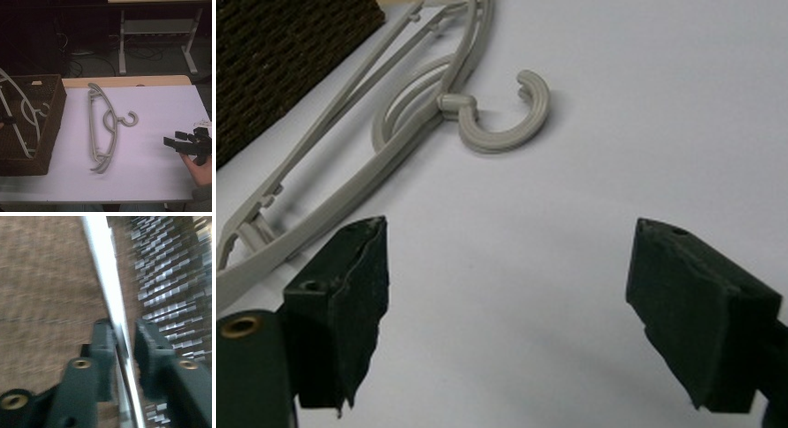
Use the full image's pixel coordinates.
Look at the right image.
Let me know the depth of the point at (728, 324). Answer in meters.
Roughly 0.070 meters

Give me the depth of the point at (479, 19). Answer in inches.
Roughly 15.1 inches

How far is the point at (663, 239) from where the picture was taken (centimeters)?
Roughly 9.0 centimeters

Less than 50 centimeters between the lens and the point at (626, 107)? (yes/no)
Yes

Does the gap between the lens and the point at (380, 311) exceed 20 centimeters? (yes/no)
No

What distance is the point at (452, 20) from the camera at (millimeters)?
Roughly 421 millimeters

